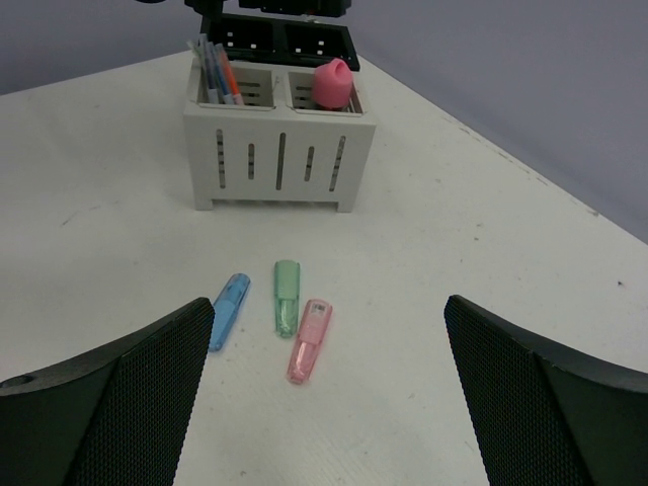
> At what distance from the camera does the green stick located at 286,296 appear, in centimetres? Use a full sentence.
Along the camera's viewing axis, the green stick located at 286,296 is 39.7 cm out.
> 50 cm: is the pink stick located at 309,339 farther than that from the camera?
No.
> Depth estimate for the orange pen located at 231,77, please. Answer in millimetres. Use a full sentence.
Along the camera's viewing axis, the orange pen located at 231,77 is 419 mm out.
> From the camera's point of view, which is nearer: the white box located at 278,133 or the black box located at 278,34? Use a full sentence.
For the white box located at 278,133 versus the black box located at 278,34, closer to the camera is the white box.
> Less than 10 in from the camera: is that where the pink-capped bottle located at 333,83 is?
No.
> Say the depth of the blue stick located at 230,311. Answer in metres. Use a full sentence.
The blue stick located at 230,311 appears at a camera distance of 0.376 m.
